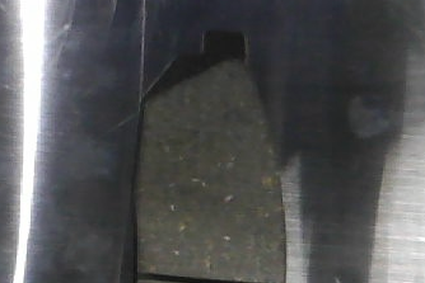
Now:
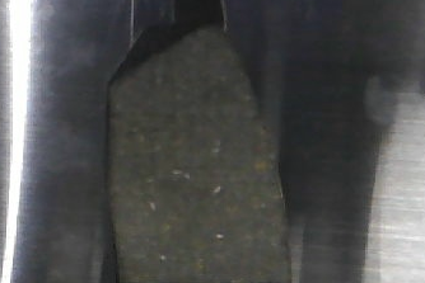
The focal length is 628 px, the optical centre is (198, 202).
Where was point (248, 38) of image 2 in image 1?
[248, 63]
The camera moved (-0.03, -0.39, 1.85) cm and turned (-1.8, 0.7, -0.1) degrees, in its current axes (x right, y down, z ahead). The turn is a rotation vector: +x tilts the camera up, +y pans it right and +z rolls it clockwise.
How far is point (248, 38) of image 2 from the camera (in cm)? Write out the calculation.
In image 1: (248, 63)
Lens distortion: small
Without the rotation = (248, 63) rotated by (1.8, -0.7, 0.1) degrees = (241, 42)
Shift in x = 241 - 248 = -7 px, too small to triangulate
Depth: about 13.7 cm
